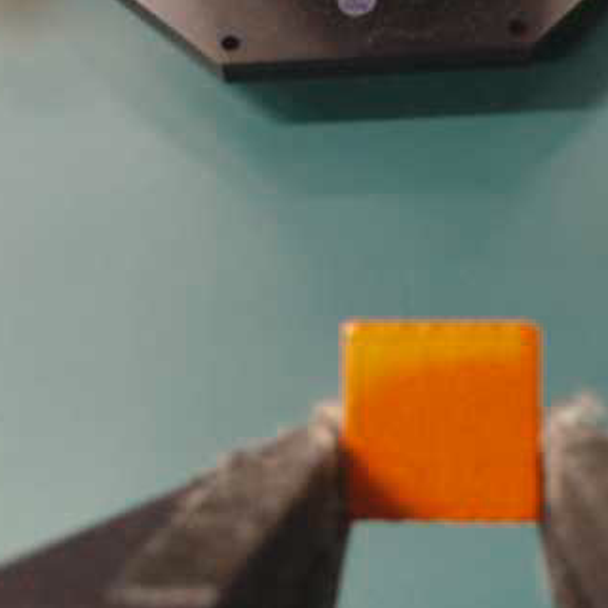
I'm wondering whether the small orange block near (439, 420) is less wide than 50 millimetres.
Yes
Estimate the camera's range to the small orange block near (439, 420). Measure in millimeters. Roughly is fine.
144 millimetres
